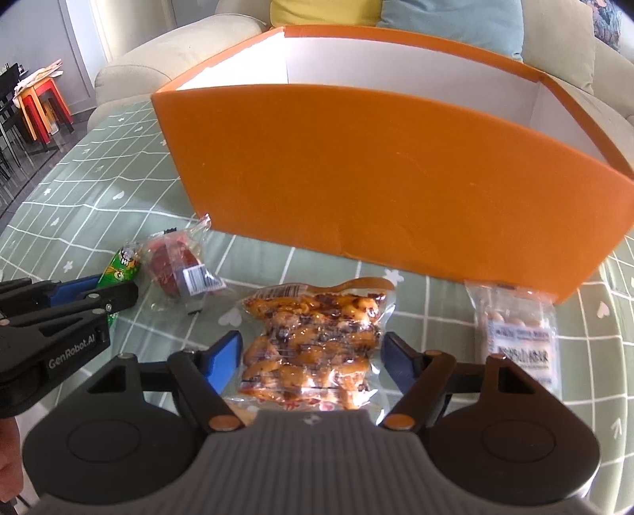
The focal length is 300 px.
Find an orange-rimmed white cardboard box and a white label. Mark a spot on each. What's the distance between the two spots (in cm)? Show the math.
Orange-rimmed white cardboard box: at (403, 151), depth ≈ 11.9 cm
White label: at (199, 281), depth ≈ 16.7 cm
Difference across the image ≈ 12.3 cm
Depth difference = 16.7 - 11.9 = 4.8 cm
Distance = √(difference across the image² + depth difference²) = √(12.3² + 4.8²) = 13.2 cm
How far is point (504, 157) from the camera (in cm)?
10.2
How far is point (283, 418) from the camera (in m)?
0.056
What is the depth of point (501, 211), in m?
0.124
